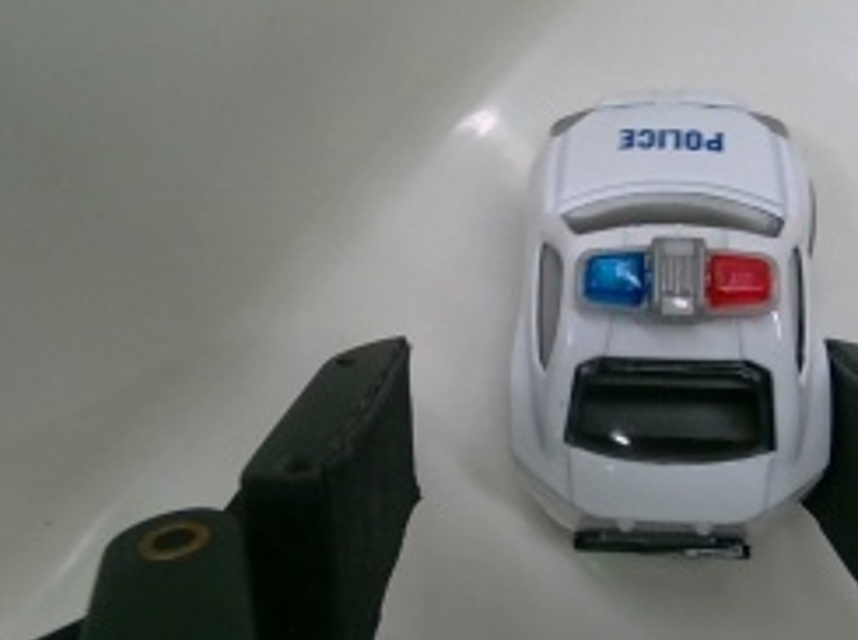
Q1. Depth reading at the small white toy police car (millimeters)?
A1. 84 mm

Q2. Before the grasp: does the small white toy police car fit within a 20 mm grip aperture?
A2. No

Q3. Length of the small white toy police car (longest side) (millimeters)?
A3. 60 mm

